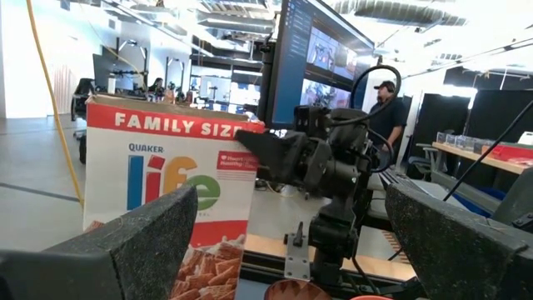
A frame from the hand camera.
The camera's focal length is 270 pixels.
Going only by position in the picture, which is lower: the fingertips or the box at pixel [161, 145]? The fingertips.
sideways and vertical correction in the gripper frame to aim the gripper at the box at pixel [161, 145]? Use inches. Left by 5.1 inches and down by 1.6 inches.
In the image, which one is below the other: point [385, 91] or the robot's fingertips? The robot's fingertips.
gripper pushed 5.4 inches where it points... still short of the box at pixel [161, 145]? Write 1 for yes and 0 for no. 1
